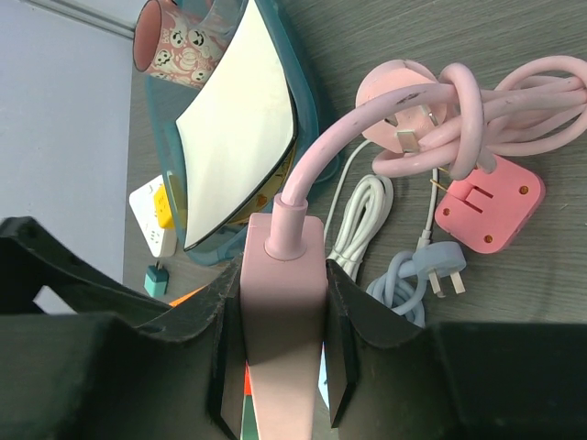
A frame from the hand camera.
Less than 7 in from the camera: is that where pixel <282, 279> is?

yep

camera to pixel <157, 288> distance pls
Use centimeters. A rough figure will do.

64

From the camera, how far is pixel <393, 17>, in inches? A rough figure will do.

13

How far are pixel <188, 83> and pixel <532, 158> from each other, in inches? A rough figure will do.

16

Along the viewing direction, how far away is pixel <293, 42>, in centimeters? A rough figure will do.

32

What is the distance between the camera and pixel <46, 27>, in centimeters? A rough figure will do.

74

